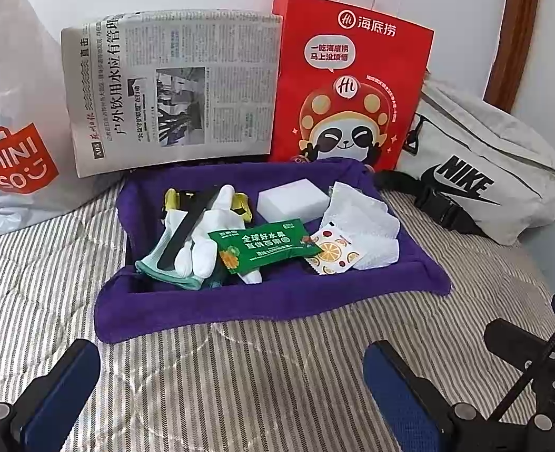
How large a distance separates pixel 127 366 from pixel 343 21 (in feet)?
1.52

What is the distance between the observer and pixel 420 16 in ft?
1.46

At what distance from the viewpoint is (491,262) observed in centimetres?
43.0

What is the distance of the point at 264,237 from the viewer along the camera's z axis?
0.34 metres

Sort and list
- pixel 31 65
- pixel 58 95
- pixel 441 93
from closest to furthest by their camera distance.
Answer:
1. pixel 31 65
2. pixel 58 95
3. pixel 441 93

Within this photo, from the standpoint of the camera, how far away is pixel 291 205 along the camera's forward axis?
1.270 ft

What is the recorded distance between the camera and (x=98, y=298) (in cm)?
25.6

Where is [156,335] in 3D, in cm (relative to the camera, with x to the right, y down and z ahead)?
(-11.2, 10.2, 27.4)

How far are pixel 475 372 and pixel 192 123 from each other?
17.88 inches

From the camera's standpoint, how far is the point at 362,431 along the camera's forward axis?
0.23 meters

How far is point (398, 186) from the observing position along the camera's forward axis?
522 millimetres

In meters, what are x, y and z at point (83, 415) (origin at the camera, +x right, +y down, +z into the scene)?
(-0.158, 0.159, 0.200)

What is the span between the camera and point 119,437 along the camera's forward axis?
196mm

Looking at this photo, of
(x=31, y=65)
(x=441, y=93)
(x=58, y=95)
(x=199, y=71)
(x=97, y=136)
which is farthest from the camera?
(x=441, y=93)

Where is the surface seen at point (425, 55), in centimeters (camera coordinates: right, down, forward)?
(22.9, -25.4, 40.0)

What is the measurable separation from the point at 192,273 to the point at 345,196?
20.1 cm

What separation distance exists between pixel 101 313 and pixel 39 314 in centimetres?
9.1

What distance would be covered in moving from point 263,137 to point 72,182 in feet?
0.85

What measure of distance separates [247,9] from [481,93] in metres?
0.57

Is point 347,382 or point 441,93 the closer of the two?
point 347,382

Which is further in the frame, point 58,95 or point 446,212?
point 446,212

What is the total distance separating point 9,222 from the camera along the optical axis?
0.32 m

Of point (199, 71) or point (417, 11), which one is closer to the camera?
point (199, 71)
